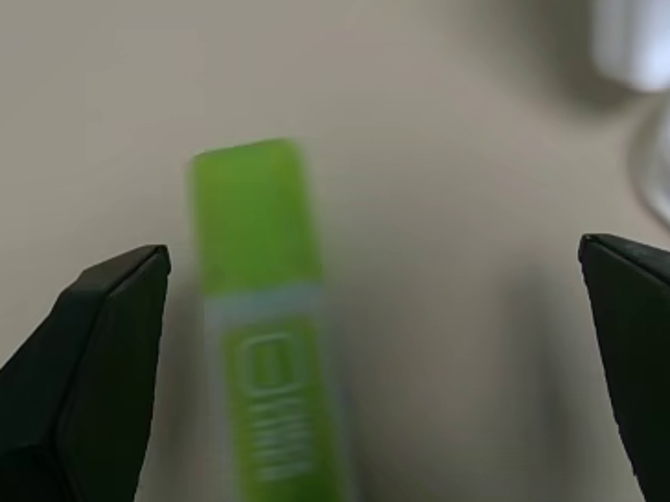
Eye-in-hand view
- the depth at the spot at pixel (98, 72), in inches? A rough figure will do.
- 7 in
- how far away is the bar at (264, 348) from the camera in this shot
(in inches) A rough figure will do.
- 5 in
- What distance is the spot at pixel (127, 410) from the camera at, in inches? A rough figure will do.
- 4 in
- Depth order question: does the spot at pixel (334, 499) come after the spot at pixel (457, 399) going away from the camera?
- No
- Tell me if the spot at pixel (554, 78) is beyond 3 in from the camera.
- Yes
